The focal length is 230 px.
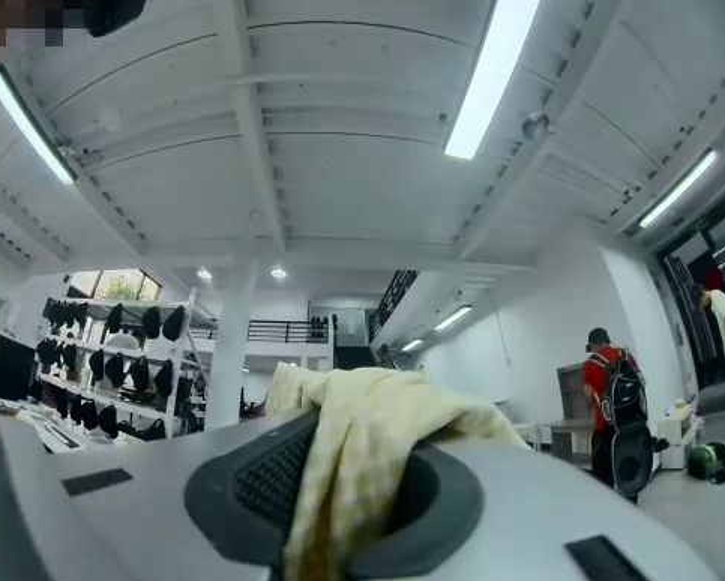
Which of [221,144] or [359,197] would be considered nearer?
[221,144]

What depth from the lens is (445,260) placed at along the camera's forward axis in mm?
2578

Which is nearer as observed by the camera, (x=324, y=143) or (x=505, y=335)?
(x=324, y=143)

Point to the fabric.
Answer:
(342, 479)

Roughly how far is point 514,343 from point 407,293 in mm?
2022

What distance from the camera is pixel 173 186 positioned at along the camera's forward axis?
161.1 centimetres

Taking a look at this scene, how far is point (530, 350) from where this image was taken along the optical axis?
8.875 feet

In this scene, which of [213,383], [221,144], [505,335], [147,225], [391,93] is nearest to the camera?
[391,93]

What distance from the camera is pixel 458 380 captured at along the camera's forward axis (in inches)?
170.80

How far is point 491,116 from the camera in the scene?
37.79 inches

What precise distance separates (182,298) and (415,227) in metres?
8.627

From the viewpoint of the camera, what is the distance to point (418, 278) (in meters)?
3.755

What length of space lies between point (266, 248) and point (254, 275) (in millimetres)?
332

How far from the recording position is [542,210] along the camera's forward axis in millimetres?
2096

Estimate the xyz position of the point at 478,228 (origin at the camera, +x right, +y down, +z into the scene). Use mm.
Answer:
(1187, -631, 2176)

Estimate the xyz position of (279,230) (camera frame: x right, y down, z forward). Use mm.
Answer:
(-798, -591, 2084)

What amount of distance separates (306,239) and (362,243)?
0.631 metres

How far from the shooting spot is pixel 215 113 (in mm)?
1137
